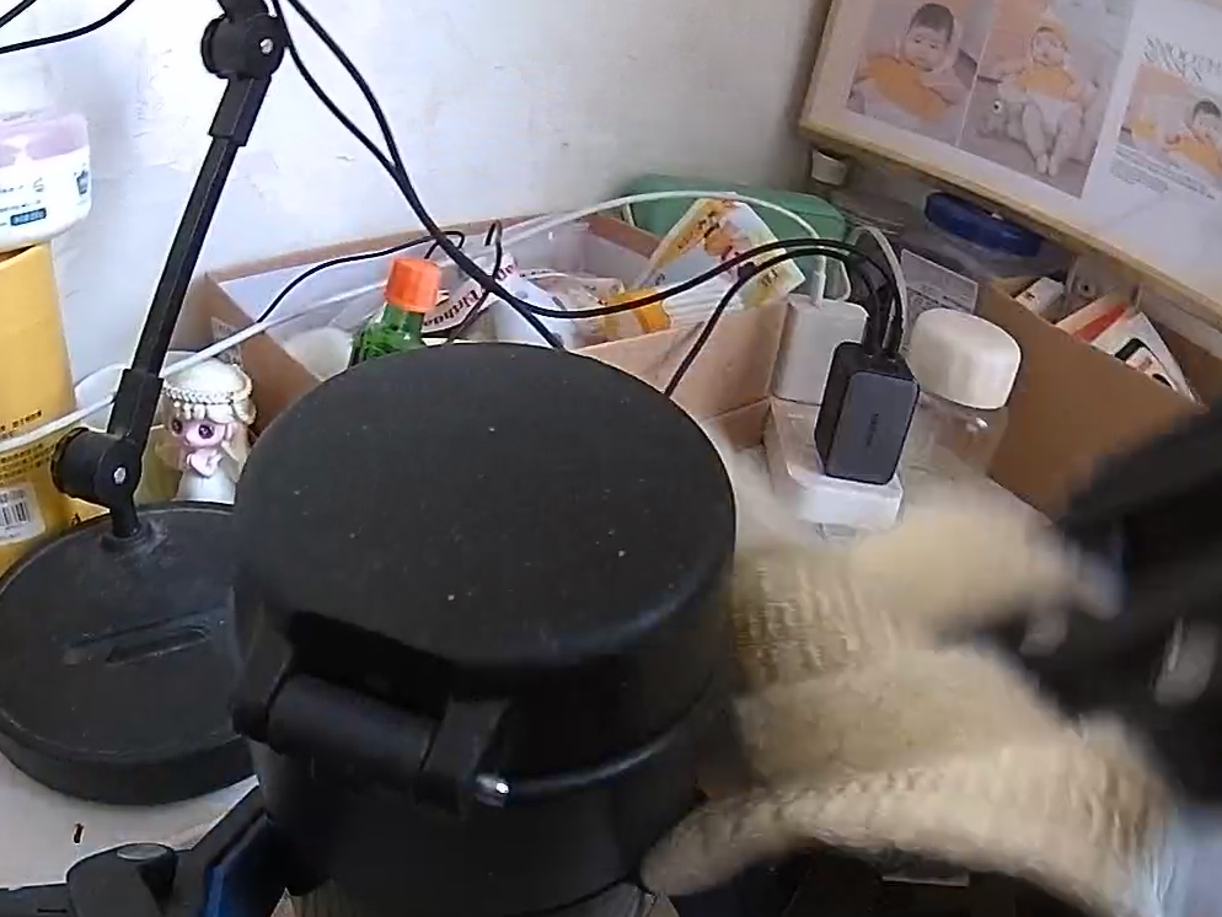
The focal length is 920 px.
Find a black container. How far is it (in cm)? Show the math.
Pixel: (484, 545)
Edge pixels: (236, 703), (724, 703)
Apparent span = 724 - 236 = 488 px
Actual span ~ 5.1 cm
Depth = focal length * actual span / apparent span = 920 * 5.1 / 488 = 9.6 cm
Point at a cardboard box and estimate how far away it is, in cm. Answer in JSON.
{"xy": [1080, 406], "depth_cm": 44.9}
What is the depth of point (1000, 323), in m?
0.48
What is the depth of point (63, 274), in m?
0.43
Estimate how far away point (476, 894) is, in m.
0.10
